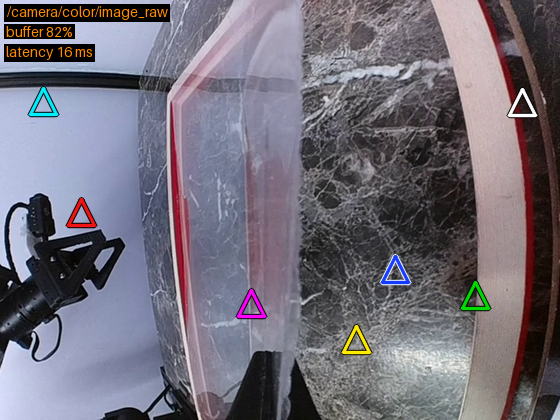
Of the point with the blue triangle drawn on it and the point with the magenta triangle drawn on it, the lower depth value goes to the point with the blue triangle drawn on it.
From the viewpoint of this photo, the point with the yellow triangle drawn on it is 14.1 cm away.
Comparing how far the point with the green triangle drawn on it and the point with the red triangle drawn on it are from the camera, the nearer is the point with the green triangle drawn on it.
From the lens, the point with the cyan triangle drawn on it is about 55.3 cm away.
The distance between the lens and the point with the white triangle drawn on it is 7.0 cm.
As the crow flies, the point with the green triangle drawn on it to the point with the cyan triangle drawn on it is 84.2 cm.
